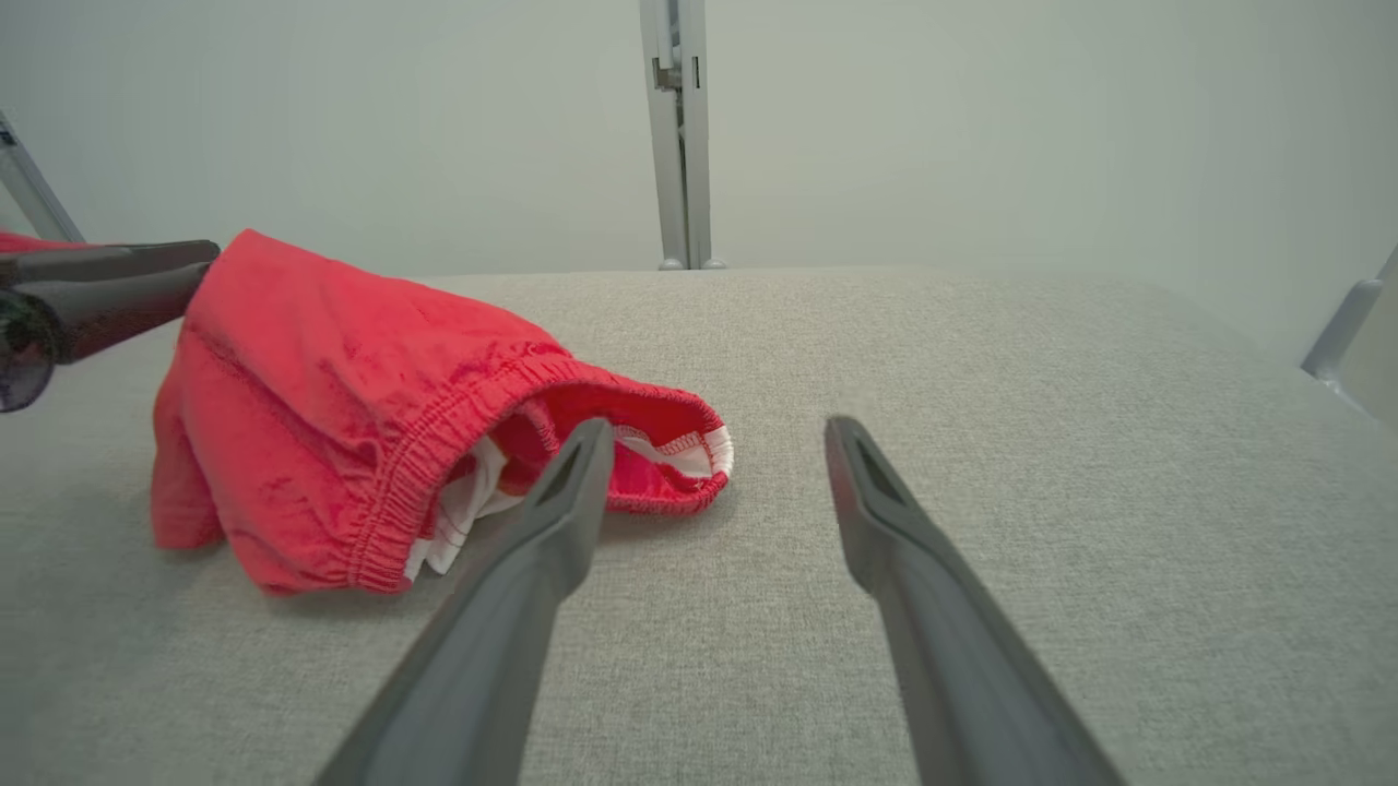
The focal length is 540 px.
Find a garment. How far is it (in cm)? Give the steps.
Position in the image: (328, 382)
Opposite edges: (395, 592), (485, 302)
Size in the image = √((485 - 395)² + (592 - 302)²) = 304 px
True size ≈ 11.2 cm
Distance = focal length · true size / size in the image = 540 · 11.2 / 304 = 19.9 cm
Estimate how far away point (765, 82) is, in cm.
67.1
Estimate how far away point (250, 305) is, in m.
0.20
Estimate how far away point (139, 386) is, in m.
0.34
